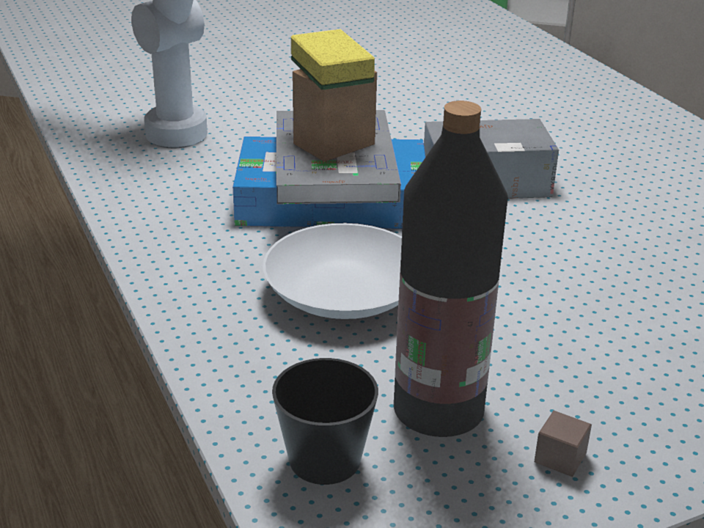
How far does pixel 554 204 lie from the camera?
1348 mm

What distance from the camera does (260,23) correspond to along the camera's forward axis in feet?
6.318

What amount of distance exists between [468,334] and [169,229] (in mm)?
507

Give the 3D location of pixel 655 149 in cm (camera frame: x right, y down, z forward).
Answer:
(43.9, -16.6, 149.6)

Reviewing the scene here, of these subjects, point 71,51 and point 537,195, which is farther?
point 71,51

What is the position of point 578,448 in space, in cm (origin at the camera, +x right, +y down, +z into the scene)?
(19.9, 16.1, 90.7)

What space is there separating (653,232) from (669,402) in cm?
33.8

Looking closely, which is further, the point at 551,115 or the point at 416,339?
the point at 551,115

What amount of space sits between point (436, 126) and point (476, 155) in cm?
55.0

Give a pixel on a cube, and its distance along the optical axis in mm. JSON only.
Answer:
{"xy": [562, 443], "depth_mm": 907}

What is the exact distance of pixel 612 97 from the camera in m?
1.653

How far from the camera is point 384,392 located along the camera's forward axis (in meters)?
1.016

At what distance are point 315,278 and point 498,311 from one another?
210 mm

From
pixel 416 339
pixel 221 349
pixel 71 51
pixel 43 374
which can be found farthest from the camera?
pixel 43 374

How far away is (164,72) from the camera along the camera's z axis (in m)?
1.426

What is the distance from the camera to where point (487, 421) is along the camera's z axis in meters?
0.983

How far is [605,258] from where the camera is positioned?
1.237 meters

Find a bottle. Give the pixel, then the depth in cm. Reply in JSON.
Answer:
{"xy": [449, 280], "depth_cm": 87.1}

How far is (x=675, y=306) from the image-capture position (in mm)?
1153
